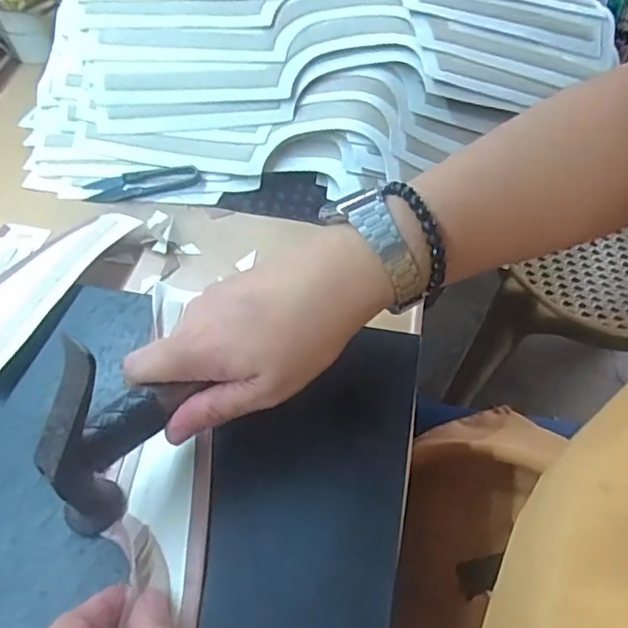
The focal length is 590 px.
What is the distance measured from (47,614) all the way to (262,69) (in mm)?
409

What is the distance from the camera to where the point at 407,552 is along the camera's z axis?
0.43 metres

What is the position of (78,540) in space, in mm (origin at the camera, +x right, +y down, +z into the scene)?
(-124, 119, 309)

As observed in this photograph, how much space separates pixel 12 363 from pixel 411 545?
304mm

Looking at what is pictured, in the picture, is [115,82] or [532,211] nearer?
[532,211]

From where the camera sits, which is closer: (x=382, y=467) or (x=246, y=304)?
(x=246, y=304)

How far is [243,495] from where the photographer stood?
323 mm

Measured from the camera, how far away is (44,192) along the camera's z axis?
50.2cm

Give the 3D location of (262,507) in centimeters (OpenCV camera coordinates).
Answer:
(-2.8, 10.6, 32.0)

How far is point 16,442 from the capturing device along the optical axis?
34.0cm

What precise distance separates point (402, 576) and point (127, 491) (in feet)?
0.71

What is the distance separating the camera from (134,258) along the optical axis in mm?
454

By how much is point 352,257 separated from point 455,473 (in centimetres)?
24.0

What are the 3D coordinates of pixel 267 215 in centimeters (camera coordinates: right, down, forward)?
(-3.8, -8.2, 48.6)

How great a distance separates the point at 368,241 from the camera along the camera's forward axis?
0.950 ft

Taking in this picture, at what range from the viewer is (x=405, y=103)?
47.4 cm

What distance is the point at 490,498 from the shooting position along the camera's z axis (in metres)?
0.44

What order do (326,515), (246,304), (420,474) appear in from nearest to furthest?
(246,304) → (326,515) → (420,474)

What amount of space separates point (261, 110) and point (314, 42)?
68 millimetres

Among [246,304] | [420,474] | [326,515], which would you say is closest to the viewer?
[246,304]

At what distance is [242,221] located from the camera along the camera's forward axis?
483 mm

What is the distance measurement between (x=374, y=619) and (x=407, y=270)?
0.564 feet

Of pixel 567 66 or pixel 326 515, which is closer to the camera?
pixel 326 515
